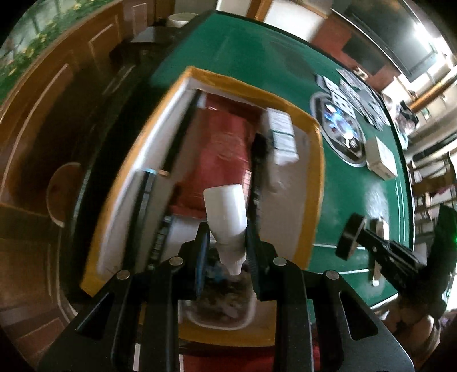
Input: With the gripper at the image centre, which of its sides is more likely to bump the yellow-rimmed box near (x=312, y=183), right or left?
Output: right
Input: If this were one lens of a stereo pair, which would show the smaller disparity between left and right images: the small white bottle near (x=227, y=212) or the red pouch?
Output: the red pouch
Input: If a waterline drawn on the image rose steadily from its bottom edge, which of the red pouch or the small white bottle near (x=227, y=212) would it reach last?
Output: the red pouch
